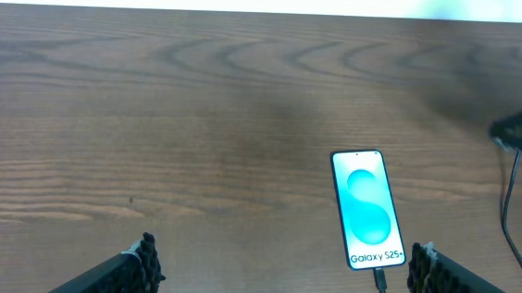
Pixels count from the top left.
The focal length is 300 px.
1. With 10 centimetres more along my pointing direction, would I still be short of the phone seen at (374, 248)? Format: JSON
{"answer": true}
2. Determine the left-right offset of the phone from the fingertips. In centimetres, please. Format: JSON Positive means right.
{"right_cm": 11.0}
